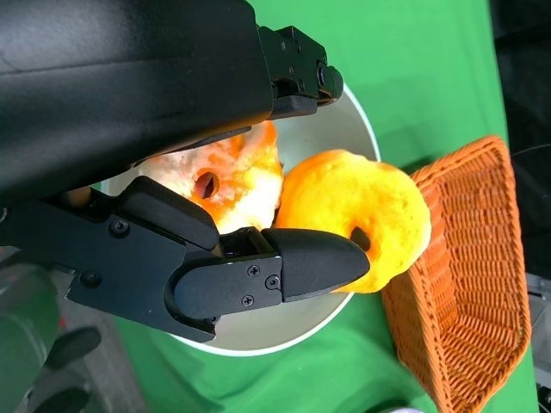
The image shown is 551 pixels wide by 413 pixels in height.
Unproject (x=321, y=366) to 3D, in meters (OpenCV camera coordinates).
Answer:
(0.044, 0.176, 0.371)

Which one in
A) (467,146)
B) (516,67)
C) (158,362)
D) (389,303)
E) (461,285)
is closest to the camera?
(158,362)

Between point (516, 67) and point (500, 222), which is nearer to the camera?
point (500, 222)

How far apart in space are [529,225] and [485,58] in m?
0.551

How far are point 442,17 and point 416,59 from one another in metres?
0.078

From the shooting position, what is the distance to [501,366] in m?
0.414

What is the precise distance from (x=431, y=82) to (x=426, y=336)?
1.014 ft

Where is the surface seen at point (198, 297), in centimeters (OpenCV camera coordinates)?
(-2.6, 2.9, 10.6)

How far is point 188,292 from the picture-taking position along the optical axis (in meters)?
0.104

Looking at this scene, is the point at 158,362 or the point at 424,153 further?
the point at 424,153

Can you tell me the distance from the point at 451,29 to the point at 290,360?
0.459 meters

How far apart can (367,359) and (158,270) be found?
14.75 inches

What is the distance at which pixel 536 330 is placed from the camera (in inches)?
41.17

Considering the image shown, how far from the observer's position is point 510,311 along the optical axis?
1.424 feet

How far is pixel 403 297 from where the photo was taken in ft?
1.136

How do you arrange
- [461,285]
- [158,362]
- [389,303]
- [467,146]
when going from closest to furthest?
[158,362] < [467,146] < [389,303] < [461,285]

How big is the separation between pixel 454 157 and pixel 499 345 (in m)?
0.284

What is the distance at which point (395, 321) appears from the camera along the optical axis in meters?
0.396

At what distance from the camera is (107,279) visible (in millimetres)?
93

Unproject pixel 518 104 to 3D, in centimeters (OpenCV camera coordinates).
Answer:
(52.8, -22.8, 74.1)

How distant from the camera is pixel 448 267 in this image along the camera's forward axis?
1.509ft

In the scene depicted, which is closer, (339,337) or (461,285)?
(339,337)

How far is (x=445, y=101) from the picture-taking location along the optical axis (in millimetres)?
444
